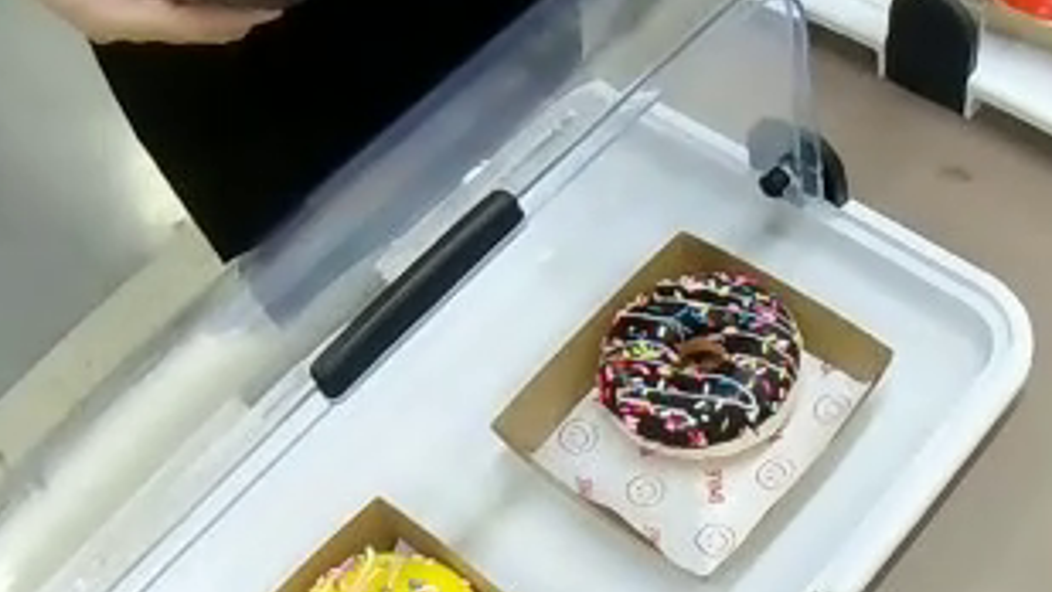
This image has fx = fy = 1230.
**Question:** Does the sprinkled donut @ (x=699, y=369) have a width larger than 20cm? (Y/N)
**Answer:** N

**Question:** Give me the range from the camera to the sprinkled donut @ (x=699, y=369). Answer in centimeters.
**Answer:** approx. 55.8cm

